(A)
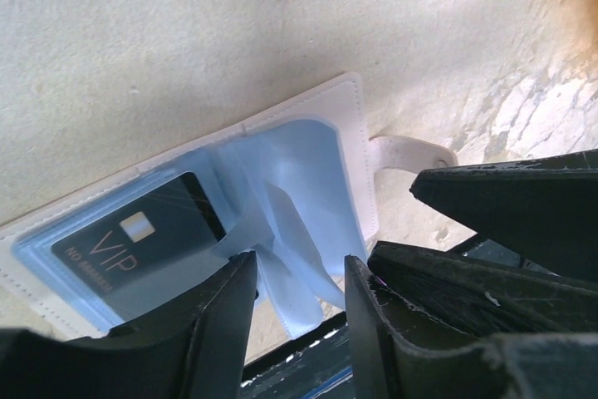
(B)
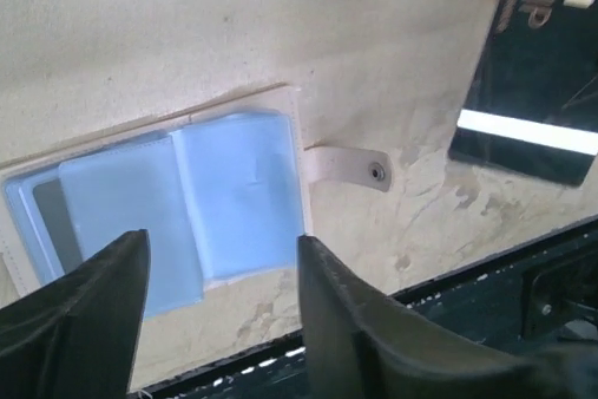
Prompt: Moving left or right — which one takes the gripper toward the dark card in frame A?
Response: left

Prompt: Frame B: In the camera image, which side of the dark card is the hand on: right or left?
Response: left

